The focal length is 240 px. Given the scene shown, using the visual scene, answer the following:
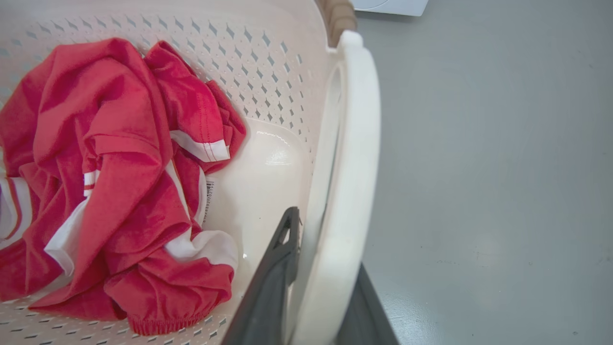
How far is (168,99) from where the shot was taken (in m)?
0.17

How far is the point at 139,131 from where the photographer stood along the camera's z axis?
14.1 cm

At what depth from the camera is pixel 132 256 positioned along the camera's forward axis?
5.67 inches

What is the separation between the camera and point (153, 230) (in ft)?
0.48

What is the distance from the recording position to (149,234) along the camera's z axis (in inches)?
5.70

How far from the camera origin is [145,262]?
0.14m
